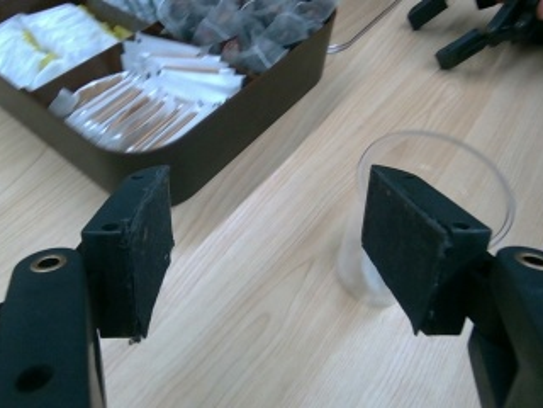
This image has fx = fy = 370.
(1) How far is it from the spot at pixel x=72, y=204 over to the cup near x=482, y=186?
Solution: About 26.1 cm
(2) How far is it from the spot at pixel x=189, y=26 over to the spot at pixel x=530, y=131?
Solution: About 31.2 cm
(3) How far is it from the spot at pixel x=38, y=152 over to the spot at pixel x=387, y=327?
Solution: About 29.3 cm
(4) How far is it from the spot at pixel x=431, y=226 over to the spot at pixel x=4, y=289?
Solution: About 25.2 cm
(5) Checking: how far is the cup near x=482, y=186 from my camera right now?
Solution: About 18.8 cm
(6) quick check: the spot at pixel x=387, y=327 or the spot at pixel x=431, y=226 closer to cam?
Solution: The spot at pixel x=431, y=226
(7) Which has the lower depth value, the spot at pixel x=530, y=131 or the spot at pixel x=38, y=152?
Solution: The spot at pixel x=38, y=152
(8) What's the distance to the spot at pixel x=189, y=26 from the camera position?
Solution: About 29.8 cm
